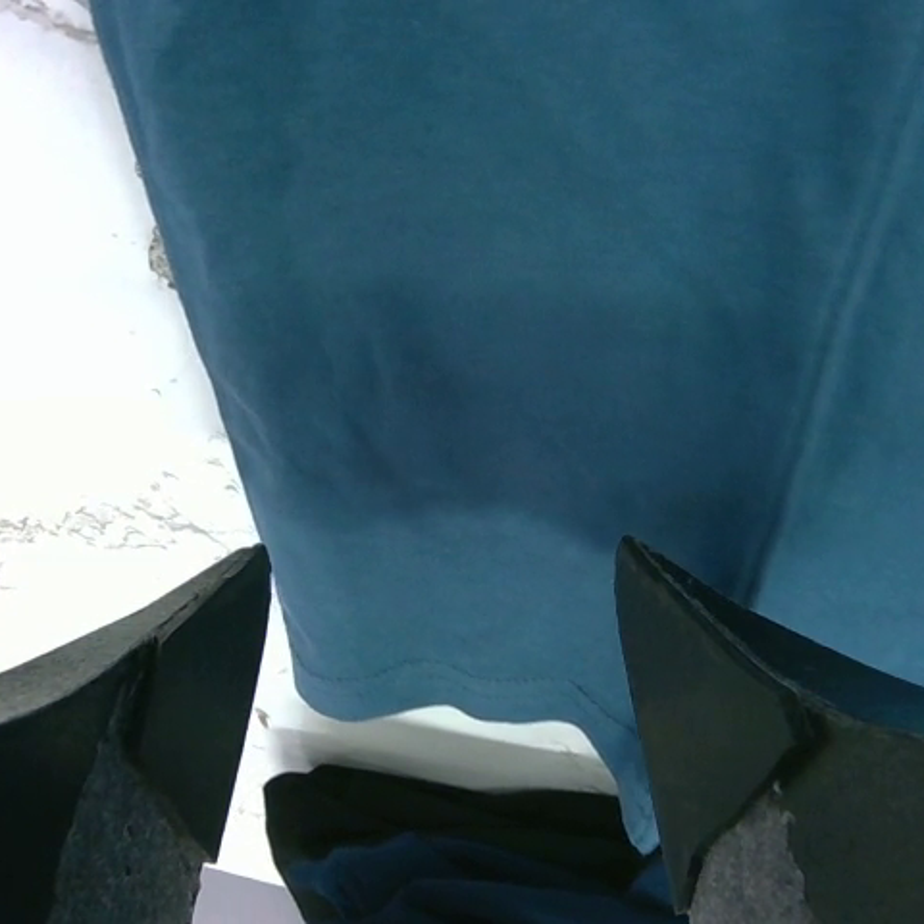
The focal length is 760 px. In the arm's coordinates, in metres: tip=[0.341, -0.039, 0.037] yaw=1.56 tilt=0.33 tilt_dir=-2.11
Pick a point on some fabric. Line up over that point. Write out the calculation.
Fabric: at (549, 278)
Going straight down, the gripper lands at: (464, 498)
Gap right in the image ≈ 0.012 m
Gap up in the image ≈ 0.051 m
Image right, in the arm's axes = (cos(yaw), sin(yaw)) = (cos(1.56), sin(1.56)) = (0.011, 1.000)
Image up, in the arm's axes = (-sin(yaw), cos(yaw)) = (-1.000, 0.011)
Move = gap right * image right + gap up * image up = 0.012 * (0.011, 1.000) + 0.051 * (-1.000, 0.011) = (-0.051, 0.013) m
Goal = tip + move = (0.341, -0.039) + (-0.051, 0.013) = (0.290, -0.026) m
Length of the move = sqrt((-0.051)^2 + 0.013^2) = 0.053 m
Lined up before the move (within 0.02 m)? 0.053 >= 0.02, so no
